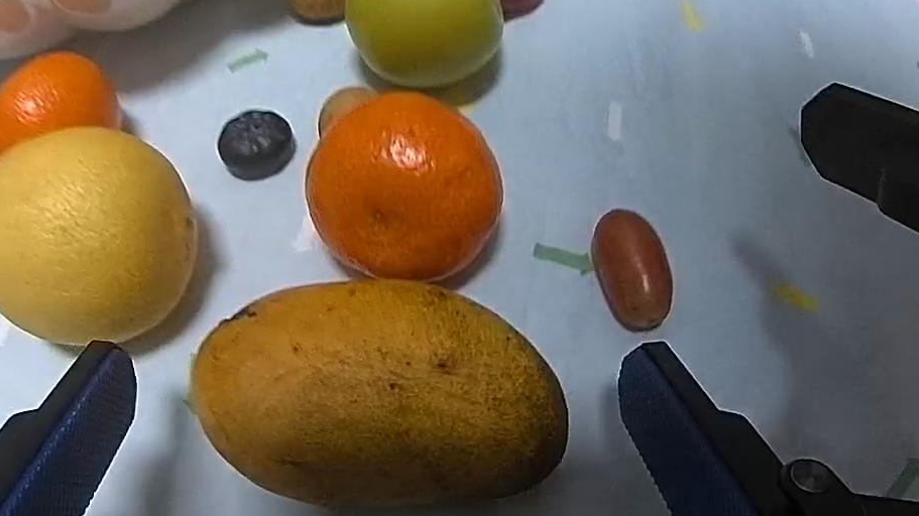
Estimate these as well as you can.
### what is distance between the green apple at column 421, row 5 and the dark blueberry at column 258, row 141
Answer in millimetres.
Approx. 59 millimetres

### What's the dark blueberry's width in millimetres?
Approx. 21 millimetres

